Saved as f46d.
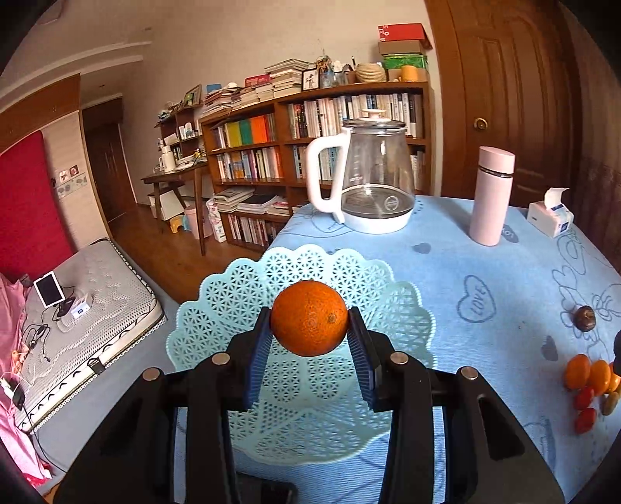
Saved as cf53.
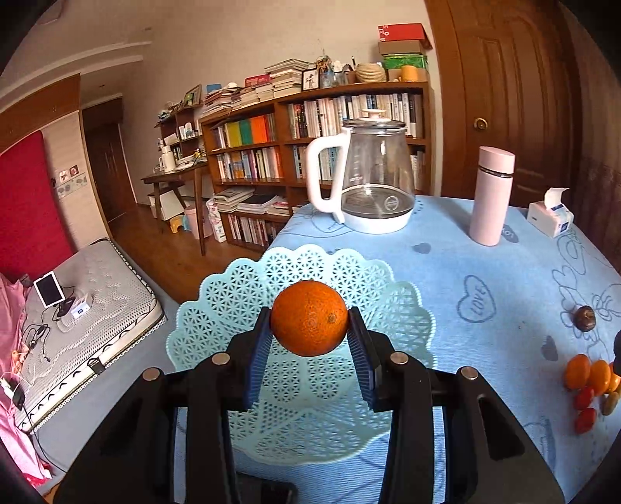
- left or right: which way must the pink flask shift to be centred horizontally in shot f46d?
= left
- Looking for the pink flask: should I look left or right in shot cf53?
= right
